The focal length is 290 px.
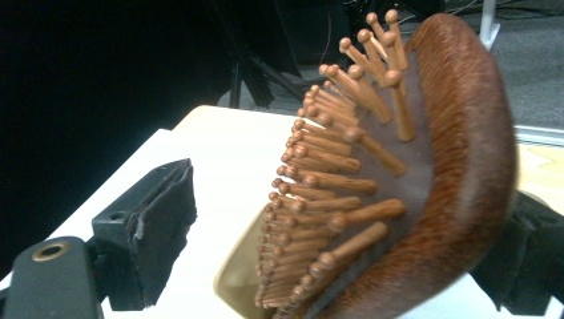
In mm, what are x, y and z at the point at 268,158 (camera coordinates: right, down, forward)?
(-18, 0, 390)

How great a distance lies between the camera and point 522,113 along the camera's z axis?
1015 mm

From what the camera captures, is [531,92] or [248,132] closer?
[248,132]

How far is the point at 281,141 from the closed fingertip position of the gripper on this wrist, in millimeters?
303

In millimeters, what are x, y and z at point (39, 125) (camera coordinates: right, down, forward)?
(-801, -111, 949)

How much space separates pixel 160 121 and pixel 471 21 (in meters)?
1.609

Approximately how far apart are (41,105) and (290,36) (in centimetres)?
98.9

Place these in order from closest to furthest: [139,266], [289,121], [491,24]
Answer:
[139,266]
[289,121]
[491,24]

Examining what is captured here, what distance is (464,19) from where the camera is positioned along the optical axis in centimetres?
150.5

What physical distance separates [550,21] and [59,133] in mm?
2045

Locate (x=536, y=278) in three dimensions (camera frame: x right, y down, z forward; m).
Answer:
(0.054, 0.025, 0.061)

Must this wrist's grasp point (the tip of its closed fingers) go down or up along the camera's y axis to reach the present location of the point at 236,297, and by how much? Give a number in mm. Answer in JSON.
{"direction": "down", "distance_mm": 73}

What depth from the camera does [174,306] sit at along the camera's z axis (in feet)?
0.950

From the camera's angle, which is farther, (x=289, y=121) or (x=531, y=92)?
(x=531, y=92)

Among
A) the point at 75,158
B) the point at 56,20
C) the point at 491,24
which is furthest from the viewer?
the point at 491,24

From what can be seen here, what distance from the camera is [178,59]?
1.289m

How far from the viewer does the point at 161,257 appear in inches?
2.82

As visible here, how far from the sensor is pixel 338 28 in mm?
1367

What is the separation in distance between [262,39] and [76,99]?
2.658ft

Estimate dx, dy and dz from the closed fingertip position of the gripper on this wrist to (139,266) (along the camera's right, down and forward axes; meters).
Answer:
(-0.040, 0.017, -0.049)

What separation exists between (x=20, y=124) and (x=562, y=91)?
182.9 centimetres

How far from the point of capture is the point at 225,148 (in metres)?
0.440

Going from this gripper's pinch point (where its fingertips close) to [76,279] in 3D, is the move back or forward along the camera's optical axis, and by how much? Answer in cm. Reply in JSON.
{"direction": "back", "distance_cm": 6.0}

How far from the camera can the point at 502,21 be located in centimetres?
138.6

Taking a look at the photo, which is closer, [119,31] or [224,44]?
[119,31]

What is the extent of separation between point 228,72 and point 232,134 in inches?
46.12

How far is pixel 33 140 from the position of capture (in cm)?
94.7
